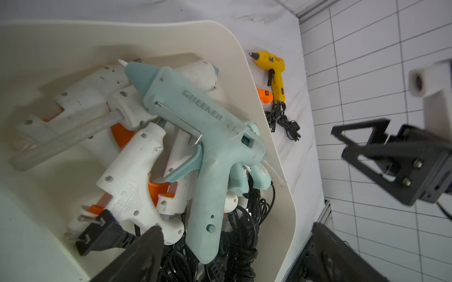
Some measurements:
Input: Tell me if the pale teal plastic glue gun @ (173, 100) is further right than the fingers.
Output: Nope.
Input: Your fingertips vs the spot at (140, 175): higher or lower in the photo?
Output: Lower.
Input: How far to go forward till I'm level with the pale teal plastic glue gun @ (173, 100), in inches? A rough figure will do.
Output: About 3 inches.
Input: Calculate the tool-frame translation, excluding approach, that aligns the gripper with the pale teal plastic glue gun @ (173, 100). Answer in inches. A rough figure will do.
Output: Left by 2 inches, up by 2 inches.
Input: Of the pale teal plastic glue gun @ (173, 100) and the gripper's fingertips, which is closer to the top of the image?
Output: The pale teal plastic glue gun @ (173, 100).
